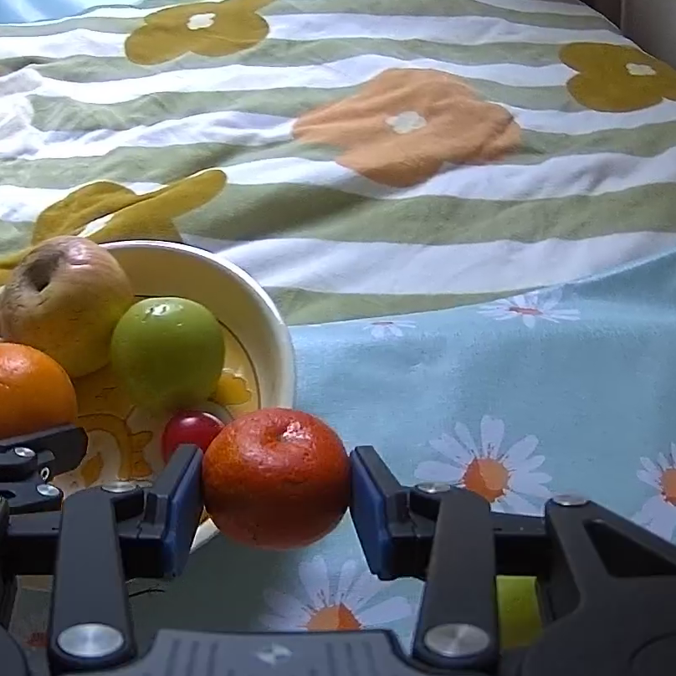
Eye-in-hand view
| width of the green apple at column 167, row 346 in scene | 5 cm |
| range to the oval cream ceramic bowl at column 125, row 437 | 29 cm |
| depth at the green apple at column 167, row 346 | 27 cm |
